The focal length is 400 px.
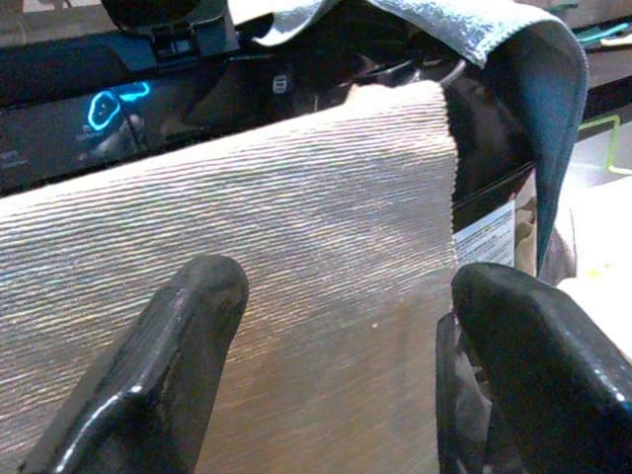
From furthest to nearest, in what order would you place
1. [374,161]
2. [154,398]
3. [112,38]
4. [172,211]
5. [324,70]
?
[112,38]
[324,70]
[374,161]
[172,211]
[154,398]

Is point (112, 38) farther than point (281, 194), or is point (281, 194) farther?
point (112, 38)

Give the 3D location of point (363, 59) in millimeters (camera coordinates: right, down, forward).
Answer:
(28, -111, 238)

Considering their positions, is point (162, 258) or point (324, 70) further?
point (324, 70)

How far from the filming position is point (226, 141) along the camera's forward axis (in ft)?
0.400

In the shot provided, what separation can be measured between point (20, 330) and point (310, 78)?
0.841ft

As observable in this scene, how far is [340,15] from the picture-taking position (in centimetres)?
25.3

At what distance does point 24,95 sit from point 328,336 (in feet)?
1.542

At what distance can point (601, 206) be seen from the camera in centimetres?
53.0

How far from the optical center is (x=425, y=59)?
0.628 feet

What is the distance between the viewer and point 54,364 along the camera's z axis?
4.45 inches

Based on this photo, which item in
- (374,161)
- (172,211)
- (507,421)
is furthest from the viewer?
(374,161)

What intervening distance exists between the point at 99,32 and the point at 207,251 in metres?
0.434

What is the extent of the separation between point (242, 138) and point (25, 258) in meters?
0.067

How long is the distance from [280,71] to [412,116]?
0.235 m

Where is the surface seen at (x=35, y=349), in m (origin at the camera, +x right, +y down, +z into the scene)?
(-0.077, 0.029, 0.110)

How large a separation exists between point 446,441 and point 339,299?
134 mm

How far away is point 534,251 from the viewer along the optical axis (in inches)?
9.85

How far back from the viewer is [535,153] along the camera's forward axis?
0.724ft

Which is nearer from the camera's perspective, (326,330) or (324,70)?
(326,330)

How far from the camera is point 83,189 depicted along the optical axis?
10.5 cm

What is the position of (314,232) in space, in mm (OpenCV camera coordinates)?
(-1, -4, 141)

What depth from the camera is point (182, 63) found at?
46.6 centimetres
